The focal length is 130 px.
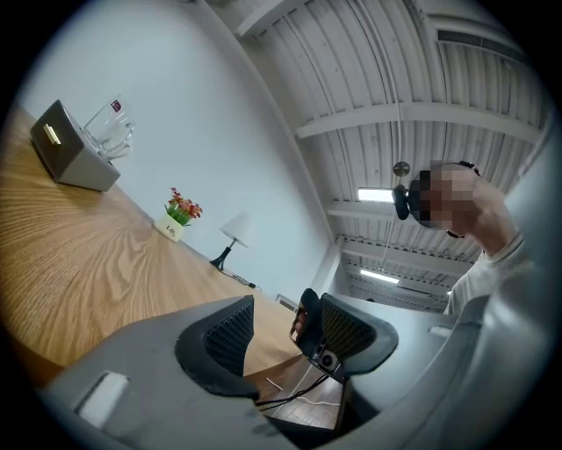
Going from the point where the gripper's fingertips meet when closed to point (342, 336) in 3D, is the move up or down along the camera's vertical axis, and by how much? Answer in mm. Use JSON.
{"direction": "down", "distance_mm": 24}

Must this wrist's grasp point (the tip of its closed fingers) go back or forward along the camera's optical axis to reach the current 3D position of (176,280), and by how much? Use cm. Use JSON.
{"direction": "forward", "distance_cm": 8.4}

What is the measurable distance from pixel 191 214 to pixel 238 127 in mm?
1236

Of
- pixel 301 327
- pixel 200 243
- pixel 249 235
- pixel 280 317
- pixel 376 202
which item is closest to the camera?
pixel 301 327

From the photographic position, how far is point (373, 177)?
187.4 cm

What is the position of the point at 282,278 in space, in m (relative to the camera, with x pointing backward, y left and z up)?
(-2.098, 0.011, -0.860)

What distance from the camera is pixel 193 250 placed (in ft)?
2.221

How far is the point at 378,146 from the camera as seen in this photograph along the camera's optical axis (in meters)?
1.459

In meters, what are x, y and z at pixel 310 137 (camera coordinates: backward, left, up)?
(-1.887, -0.441, 1.425)

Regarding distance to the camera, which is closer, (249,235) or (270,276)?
(249,235)

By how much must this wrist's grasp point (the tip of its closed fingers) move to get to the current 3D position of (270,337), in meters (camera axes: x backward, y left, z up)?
(-0.109, 0.032, -0.170)

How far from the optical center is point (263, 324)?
273 mm

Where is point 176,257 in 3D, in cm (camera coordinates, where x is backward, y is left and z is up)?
(-32.4, 31.0, -9.1)

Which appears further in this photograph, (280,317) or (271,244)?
(271,244)

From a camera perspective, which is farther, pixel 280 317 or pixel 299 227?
pixel 299 227

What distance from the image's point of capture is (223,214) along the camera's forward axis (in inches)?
50.62

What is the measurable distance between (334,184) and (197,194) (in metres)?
2.291

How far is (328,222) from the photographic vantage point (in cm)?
284.1

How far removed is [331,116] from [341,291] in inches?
181.08

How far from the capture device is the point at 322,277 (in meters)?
2.884

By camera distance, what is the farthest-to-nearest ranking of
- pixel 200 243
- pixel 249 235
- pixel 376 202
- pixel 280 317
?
pixel 376 202 > pixel 200 243 > pixel 249 235 > pixel 280 317

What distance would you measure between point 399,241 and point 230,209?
3550 millimetres

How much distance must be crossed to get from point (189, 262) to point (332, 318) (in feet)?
1.498

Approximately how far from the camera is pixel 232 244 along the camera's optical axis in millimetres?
788

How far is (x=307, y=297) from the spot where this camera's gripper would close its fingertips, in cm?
8.9

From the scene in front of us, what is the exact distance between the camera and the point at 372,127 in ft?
4.283

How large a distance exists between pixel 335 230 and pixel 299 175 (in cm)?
191.2
